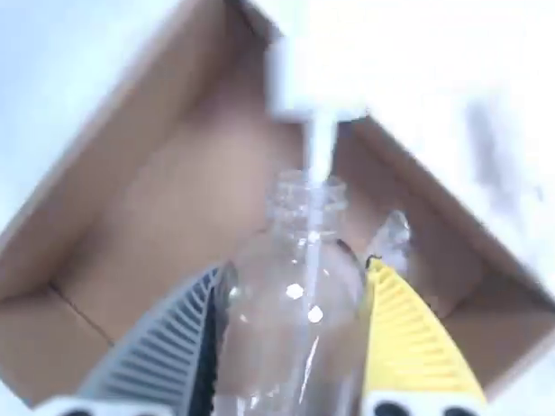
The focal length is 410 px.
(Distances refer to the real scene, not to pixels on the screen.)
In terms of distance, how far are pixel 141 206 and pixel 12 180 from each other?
7.3cm

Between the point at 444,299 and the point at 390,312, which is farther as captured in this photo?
the point at 444,299

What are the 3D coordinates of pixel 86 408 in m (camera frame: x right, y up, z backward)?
(-0.034, -0.035, -0.072)

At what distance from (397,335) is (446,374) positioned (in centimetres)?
1.5

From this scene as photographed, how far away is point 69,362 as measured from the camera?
168 mm

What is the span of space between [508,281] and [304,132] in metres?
0.104

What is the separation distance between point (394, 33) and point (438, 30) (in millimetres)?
18

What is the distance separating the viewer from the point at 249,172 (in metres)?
0.187

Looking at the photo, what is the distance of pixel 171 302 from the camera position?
0.104m

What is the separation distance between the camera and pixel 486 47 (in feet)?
0.556

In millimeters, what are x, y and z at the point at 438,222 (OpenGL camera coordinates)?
(70, -6, -176)

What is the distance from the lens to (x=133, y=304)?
199 millimetres

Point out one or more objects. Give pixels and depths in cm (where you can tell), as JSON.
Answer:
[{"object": "open cardboard box", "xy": [163, 210], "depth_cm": 19.4}, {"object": "clear bottle", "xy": [293, 318]}]

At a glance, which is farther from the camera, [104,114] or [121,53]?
[121,53]

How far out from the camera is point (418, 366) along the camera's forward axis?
85 millimetres

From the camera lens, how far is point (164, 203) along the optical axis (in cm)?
19.4

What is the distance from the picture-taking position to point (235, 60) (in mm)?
183
